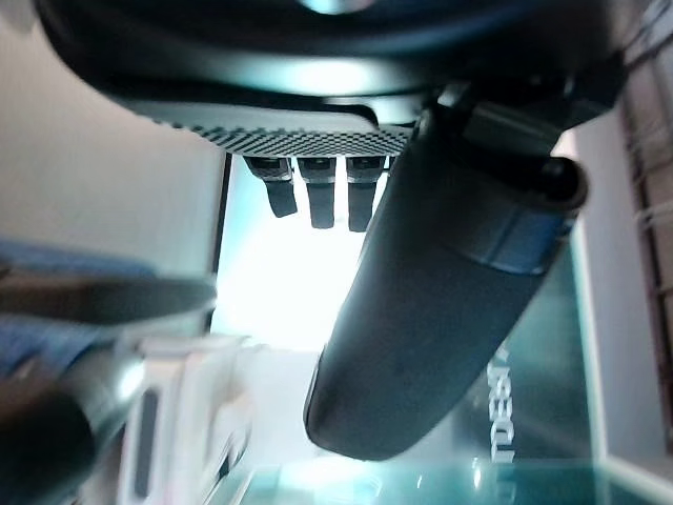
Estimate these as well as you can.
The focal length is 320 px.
* **measured depth of the surface at 403,52:** 4 centimeters
* **Euclidean the surface at 381,322–the surface at 403,52:** 5 centimeters
* **estimated depth of the surface at 441,207:** 5 centimeters
* **lens-to-surface at 381,322 distance:** 6 centimeters
* **the surface at 446,303 depth (from camera):** 6 centimeters
* **the surface at 408,116 depth value:** 6 centimeters
* **lens-to-surface at 444,310 distance:** 6 centimeters
